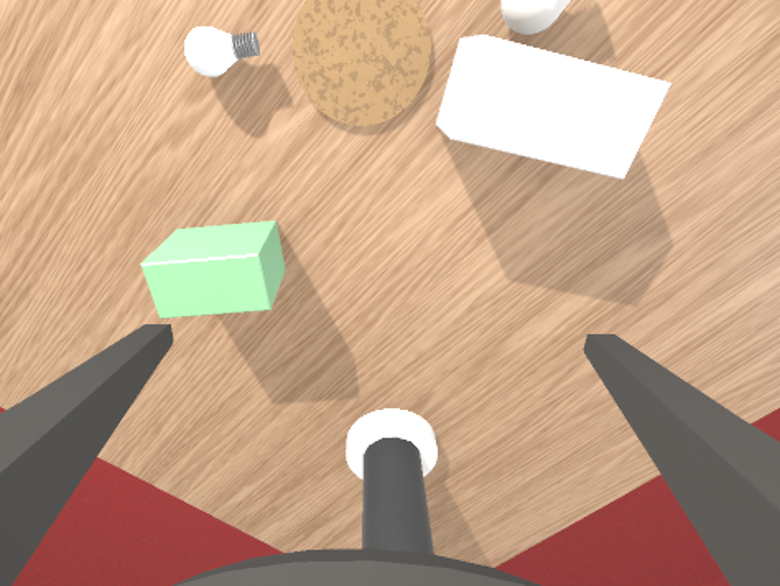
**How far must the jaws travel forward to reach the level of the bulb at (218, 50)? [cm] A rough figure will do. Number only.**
19

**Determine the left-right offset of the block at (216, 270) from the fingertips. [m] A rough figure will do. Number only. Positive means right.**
-0.10

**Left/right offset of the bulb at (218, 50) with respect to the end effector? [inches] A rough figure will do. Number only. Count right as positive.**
-4

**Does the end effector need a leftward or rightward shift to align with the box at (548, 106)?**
right

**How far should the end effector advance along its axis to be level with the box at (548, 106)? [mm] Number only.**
162

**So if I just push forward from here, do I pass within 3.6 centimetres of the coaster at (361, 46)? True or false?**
false

